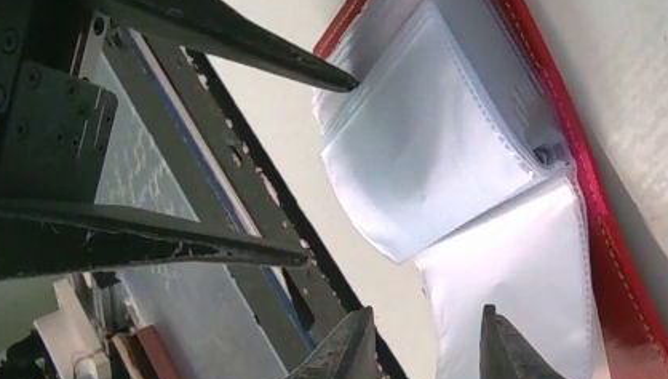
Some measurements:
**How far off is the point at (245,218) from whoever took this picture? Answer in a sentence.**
The z-distance from the camera to the point at (245,218) is 419 millimeters.

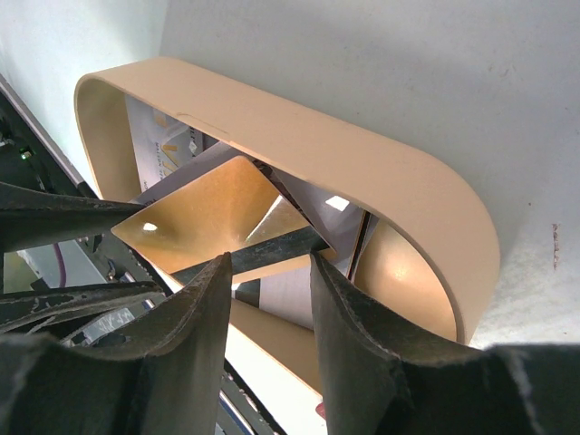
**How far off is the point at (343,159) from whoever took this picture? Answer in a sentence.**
The z-distance from the camera to the point at (343,159) is 113 millimeters.

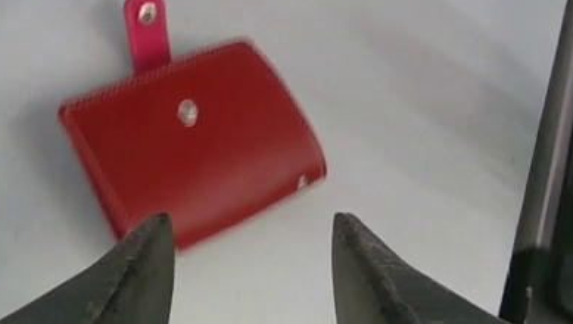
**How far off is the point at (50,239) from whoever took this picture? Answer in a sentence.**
The z-distance from the camera to the point at (50,239) is 261 millimeters.

